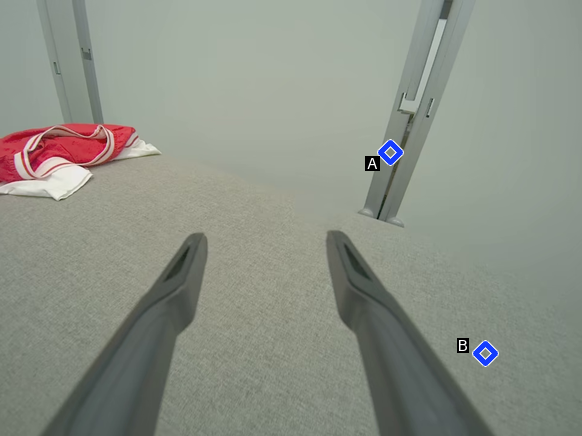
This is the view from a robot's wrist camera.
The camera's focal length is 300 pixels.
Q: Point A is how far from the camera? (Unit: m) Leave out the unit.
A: 0.673
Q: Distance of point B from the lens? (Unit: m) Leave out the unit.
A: 0.248
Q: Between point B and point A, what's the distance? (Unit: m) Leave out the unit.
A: 0.495
